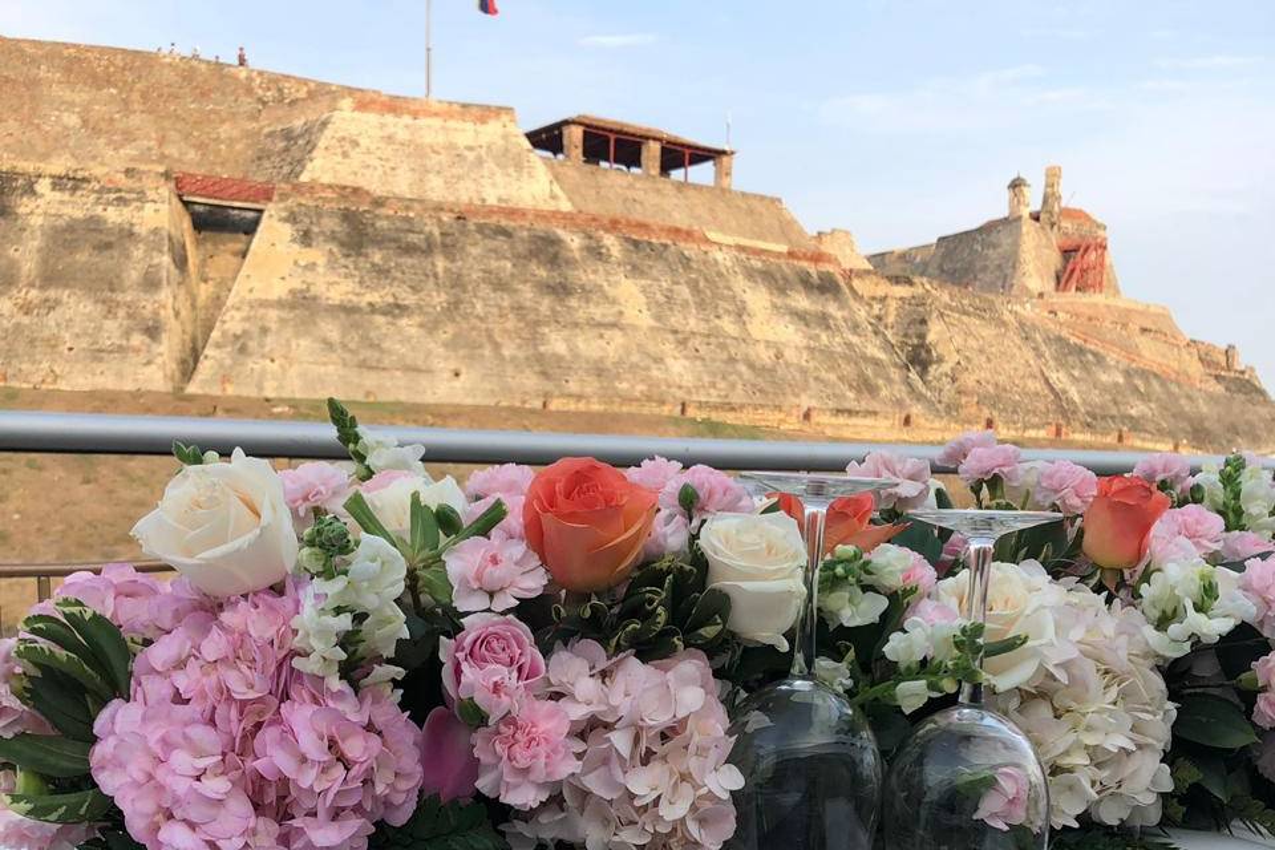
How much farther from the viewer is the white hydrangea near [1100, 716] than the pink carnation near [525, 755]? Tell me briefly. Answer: Approximately 15.5 cm.
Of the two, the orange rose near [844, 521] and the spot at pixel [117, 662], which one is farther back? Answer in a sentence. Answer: The orange rose near [844, 521] is farther.
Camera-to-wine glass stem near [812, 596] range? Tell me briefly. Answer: Depth: 86.4 cm.
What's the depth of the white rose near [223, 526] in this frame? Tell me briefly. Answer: About 77.4 cm from the camera.
